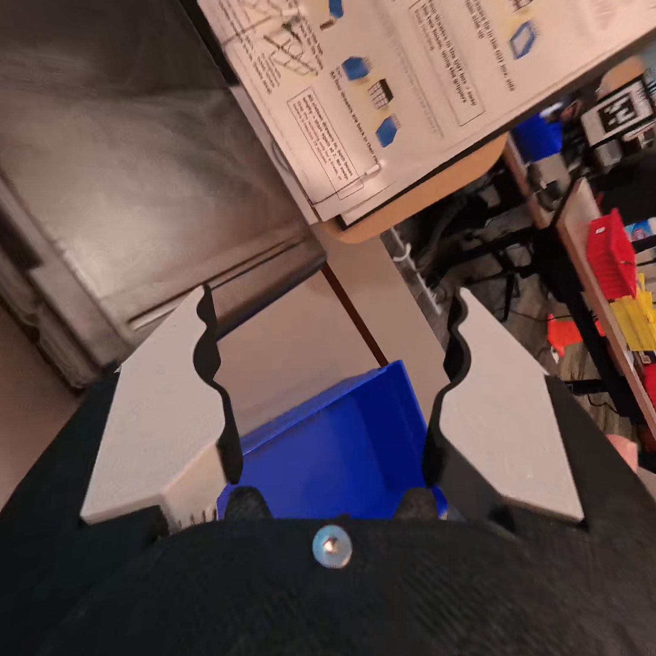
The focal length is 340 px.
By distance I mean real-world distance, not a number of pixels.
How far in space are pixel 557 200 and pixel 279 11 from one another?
5.169 feet

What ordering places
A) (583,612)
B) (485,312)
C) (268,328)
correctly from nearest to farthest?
(583,612)
(485,312)
(268,328)

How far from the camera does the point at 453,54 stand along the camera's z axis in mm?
333

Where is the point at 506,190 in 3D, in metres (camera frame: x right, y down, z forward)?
(0.781, -0.607, 1.433)

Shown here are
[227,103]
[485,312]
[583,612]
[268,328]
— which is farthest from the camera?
[268,328]

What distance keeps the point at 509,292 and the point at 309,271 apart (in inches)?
100.62

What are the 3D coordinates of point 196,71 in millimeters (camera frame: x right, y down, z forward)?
(-85, -166, 209)

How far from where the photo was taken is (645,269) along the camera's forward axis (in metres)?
3.641

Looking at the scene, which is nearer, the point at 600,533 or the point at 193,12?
the point at 600,533

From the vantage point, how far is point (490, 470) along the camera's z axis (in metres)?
0.065

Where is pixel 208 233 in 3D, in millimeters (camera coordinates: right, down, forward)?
(-69, -56, 193)

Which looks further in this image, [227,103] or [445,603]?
[227,103]

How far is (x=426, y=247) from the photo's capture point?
1961 millimetres

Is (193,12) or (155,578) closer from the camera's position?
(155,578)

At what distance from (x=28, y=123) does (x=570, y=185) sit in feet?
7.123

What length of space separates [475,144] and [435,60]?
0.312 feet

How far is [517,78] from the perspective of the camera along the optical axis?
1.083 ft

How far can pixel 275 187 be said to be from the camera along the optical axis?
233 mm

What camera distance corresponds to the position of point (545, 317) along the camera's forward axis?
10.265ft

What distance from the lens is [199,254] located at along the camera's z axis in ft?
0.615

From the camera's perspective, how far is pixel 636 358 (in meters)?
1.616

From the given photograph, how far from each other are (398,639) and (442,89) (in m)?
0.438

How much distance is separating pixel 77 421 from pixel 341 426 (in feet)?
1.454
